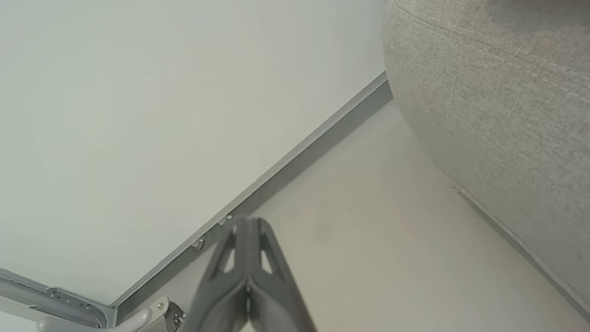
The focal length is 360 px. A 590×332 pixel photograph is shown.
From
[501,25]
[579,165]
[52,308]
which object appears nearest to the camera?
[579,165]

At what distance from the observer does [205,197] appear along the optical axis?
74.1cm

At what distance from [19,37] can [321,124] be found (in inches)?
20.90

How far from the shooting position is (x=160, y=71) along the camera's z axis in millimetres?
576

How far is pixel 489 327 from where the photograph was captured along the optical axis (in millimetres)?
445

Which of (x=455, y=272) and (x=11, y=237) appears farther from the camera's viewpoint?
(x=11, y=237)

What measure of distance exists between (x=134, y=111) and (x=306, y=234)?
1.287 feet

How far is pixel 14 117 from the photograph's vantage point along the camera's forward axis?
1.739ft

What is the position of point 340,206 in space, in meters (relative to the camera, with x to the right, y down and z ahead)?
(0.083, 0.078, 0.687)

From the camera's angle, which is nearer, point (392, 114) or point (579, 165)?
point (579, 165)

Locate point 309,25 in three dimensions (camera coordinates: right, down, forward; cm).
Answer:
(2.1, -22.9, 61.6)

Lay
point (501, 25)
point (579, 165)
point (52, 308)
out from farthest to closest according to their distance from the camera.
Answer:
point (52, 308)
point (501, 25)
point (579, 165)

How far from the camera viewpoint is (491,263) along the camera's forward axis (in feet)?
1.595

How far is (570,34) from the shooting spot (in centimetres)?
21.0

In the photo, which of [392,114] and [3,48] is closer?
[3,48]

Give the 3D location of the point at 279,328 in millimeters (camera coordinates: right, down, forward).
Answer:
(-3, 31, 67)

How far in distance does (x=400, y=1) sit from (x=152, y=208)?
0.585 meters

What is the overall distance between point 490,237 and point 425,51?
1.014 feet

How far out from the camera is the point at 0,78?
0.495m

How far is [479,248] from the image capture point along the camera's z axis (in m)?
0.506

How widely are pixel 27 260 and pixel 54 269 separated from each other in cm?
6.1

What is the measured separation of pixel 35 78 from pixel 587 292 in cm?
70.1

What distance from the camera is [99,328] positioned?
0.723 metres
